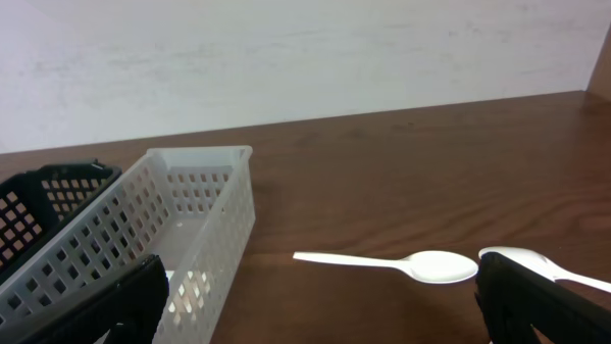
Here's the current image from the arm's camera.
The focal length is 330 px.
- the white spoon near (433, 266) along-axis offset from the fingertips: 6.5in
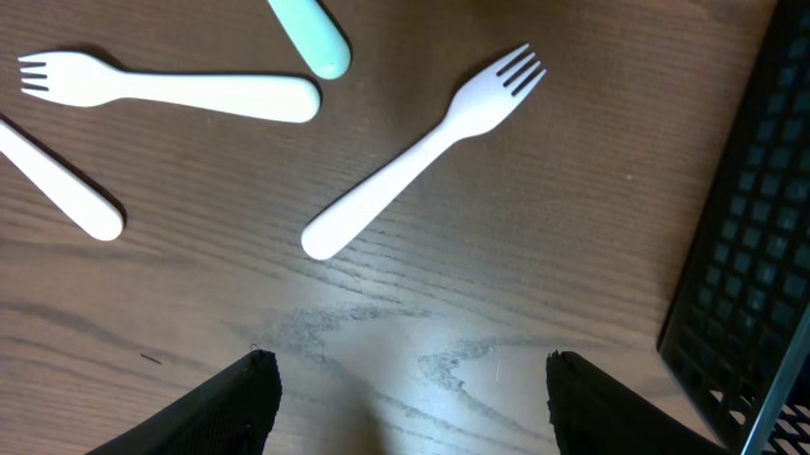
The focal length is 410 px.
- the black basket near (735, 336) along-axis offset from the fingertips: 2.9in
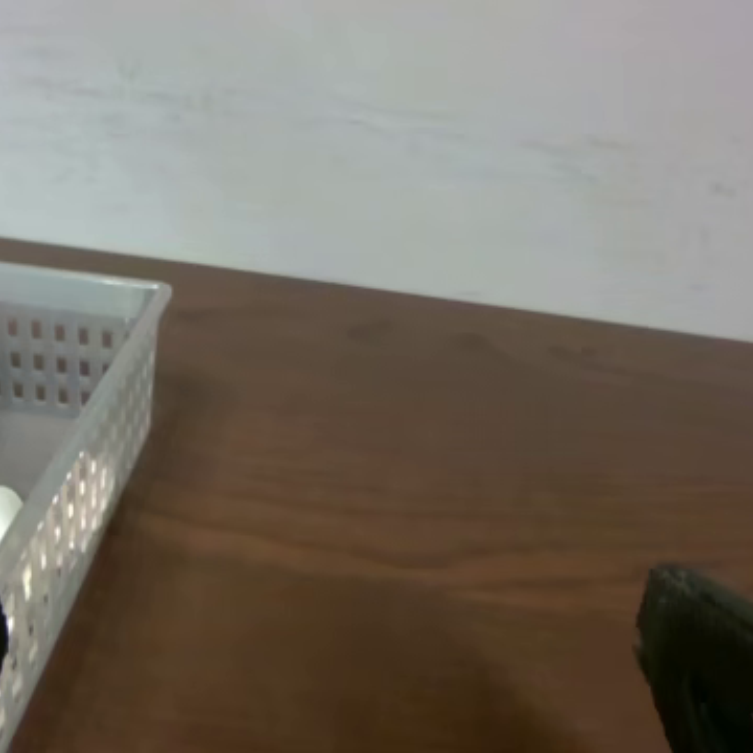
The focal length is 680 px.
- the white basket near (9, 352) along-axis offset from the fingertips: 11.0in
